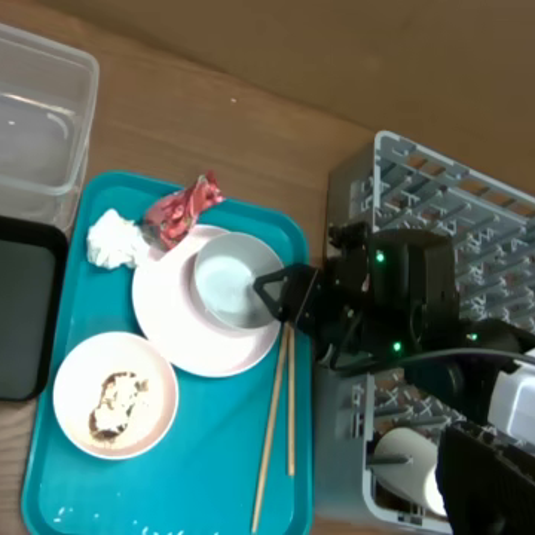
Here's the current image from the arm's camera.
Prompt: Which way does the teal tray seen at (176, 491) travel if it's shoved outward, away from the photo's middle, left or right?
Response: left

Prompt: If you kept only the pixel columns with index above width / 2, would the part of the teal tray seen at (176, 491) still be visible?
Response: no

